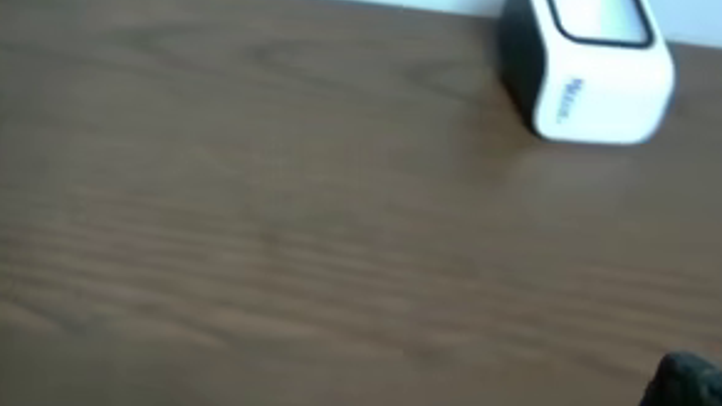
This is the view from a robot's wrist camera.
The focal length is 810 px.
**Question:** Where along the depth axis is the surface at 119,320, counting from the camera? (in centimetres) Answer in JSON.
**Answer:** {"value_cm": 36.1}

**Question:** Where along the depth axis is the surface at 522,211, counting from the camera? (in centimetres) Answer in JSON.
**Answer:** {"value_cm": 48.7}

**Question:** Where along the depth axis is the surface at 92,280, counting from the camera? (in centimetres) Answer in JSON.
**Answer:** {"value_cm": 37.3}

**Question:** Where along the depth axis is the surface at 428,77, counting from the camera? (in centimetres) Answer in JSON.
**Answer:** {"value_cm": 57.9}

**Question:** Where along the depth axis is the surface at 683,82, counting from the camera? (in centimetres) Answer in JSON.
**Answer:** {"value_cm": 65.3}

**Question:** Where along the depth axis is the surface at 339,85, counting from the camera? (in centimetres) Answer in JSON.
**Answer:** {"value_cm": 54.6}

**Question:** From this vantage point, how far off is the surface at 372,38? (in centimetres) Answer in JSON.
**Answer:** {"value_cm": 60.2}

